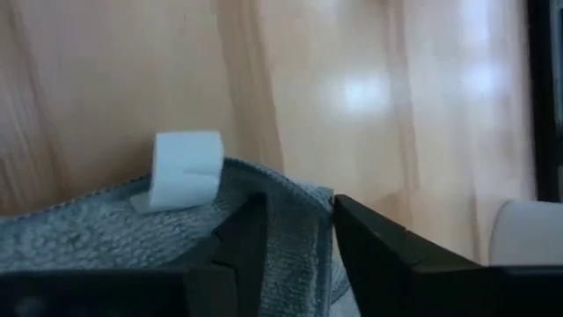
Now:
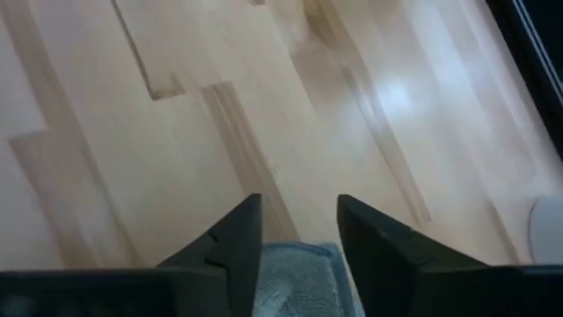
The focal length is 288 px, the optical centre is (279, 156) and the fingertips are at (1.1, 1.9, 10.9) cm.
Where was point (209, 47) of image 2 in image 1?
out of view
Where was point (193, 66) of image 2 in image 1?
out of view
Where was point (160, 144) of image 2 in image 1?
out of view
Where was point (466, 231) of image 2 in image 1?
[446, 213]
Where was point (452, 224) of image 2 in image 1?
[437, 201]
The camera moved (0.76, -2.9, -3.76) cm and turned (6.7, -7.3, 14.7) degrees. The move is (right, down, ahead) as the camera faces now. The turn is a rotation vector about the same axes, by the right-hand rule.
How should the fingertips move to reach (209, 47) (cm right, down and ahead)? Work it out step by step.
In image 1: out of view, so can't triangulate
Estimated depth: about 15.9 cm
Right of the camera = (x - centre x) * depth / focal length = (209 - 279) * 15.9 / 288 = -3.9 cm
Down from the camera = (y - centre y) * depth / focal length = (47 - 156) * 15.9 / 288 = -6.0 cm
From the fingertips = (right, down, depth) - fingertips = (-3.9, -6.0, 15.9) - (1.1, 1.9, 10.9) = (-5.0, -7.9, 5.0) cm
Between the fingers? no
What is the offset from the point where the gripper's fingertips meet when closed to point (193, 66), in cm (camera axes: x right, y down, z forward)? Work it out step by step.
In image 1: out of view, so can't triangulate
Estimated depth: about 15.2 cm
Right of the camera = (x - centre x) * depth / focal length = (193 - 279) * 15.2 / 288 = -4.5 cm
Down from the camera = (y - centre y) * depth / focal length = (66 - 156) * 15.2 / 288 = -4.8 cm
From the fingertips = (right, down, depth) - fingertips = (-4.5, -4.8, 15.2) - (1.1, 1.9, 10.9) = (-5.6, -6.7, 4.3) cm
Between the fingers? no
